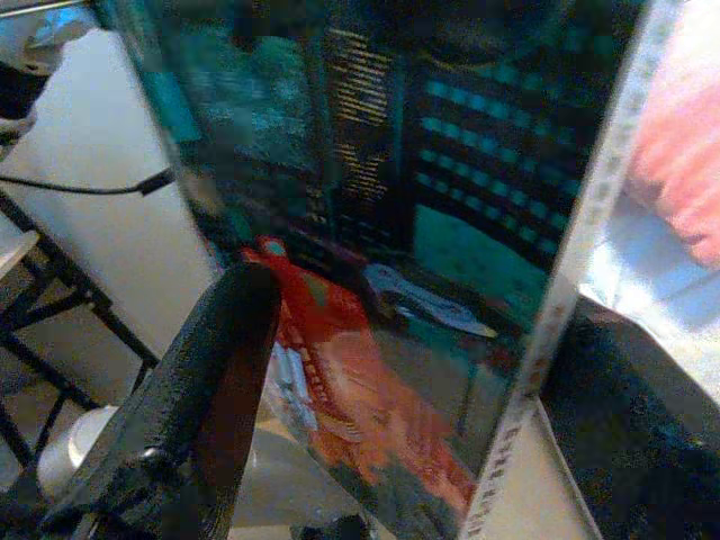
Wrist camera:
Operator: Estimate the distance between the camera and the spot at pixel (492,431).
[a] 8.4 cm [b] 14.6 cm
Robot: [a] 8.4 cm
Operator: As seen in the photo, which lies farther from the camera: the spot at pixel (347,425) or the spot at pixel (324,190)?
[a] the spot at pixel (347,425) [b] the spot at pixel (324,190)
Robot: [a] the spot at pixel (347,425)
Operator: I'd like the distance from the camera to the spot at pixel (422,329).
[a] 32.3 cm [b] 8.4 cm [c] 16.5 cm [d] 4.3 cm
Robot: [b] 8.4 cm
